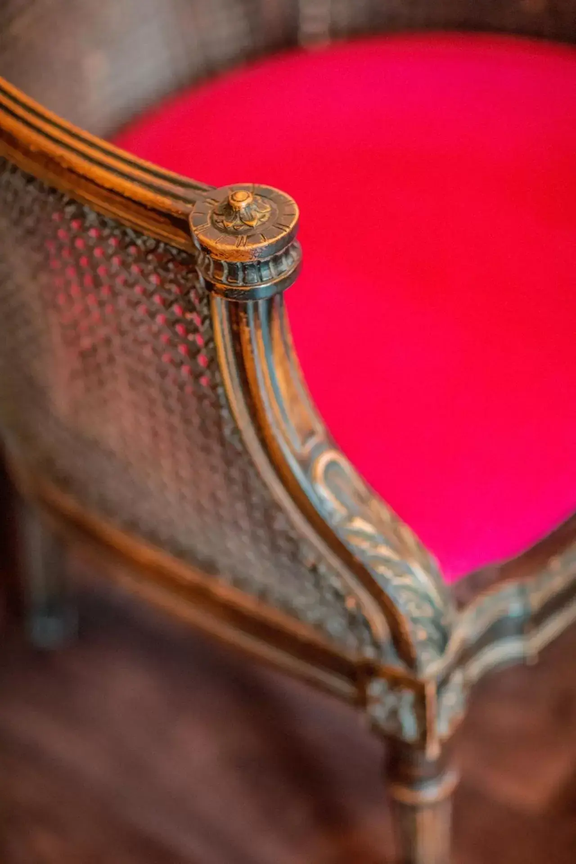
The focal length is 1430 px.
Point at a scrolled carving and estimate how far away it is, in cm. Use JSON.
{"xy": [385, 551], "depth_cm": 76.1}
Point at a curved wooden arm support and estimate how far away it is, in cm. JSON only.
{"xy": [294, 422], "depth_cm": 72.8}
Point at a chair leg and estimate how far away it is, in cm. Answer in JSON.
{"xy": [46, 584], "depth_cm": 120.0}
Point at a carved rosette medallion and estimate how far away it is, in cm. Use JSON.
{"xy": [246, 241], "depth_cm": 64.6}
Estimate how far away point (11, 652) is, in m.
1.23
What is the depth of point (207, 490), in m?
0.82
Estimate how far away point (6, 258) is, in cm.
85.0
